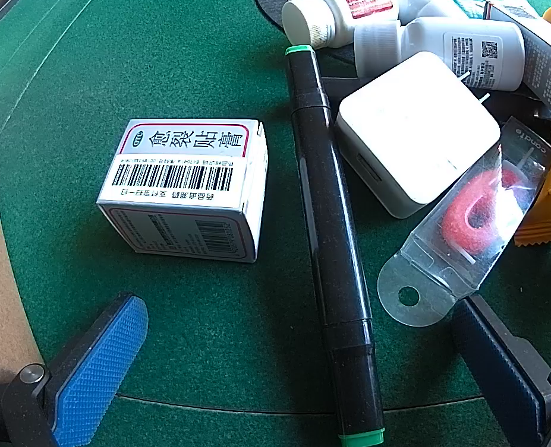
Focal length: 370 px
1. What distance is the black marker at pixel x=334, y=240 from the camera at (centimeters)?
about 10.5 cm
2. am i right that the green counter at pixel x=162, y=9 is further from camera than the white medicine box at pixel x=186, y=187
yes
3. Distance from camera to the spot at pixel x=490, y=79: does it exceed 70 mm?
yes
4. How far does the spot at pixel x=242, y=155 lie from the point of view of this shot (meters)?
about 0.103 m
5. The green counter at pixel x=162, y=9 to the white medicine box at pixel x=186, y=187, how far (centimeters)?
about 19.0 cm
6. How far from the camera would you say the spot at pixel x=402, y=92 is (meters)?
about 0.116 m
